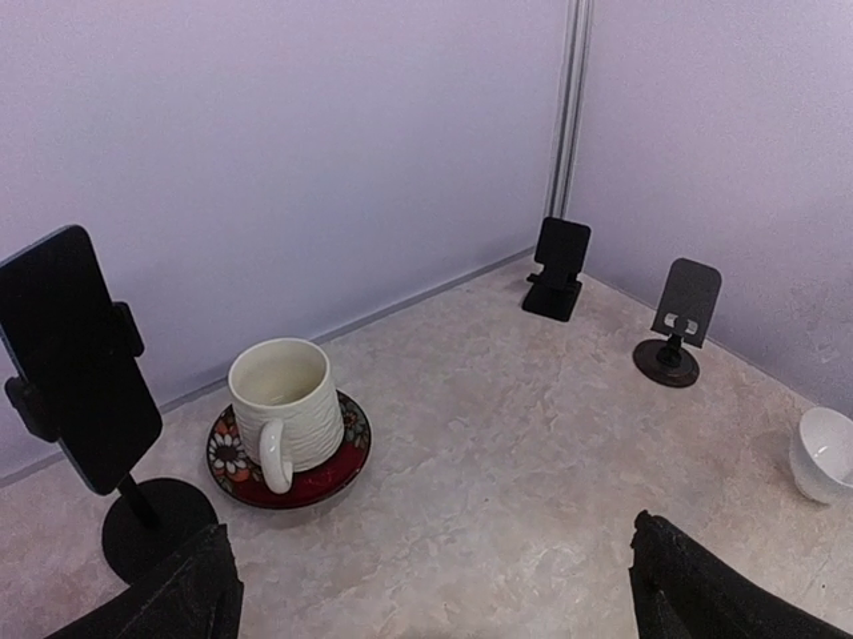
How much does the wrist need to advance for the fingertips to be even with the red saucer at (x=237, y=475)? Measure in mm.
=> 228 millimeters
Is the red saucer at (x=237, y=475) positioned to the left or right of the gripper in this frame?
=> left
How far ahead of your fingertips is the phone at (x=67, y=336), counting only the way the gripper faces? Measure in mm.
=> 109 millimeters
Quick one: is the phone at (x=67, y=336) leftward of the tool tip? True or false?
=> true
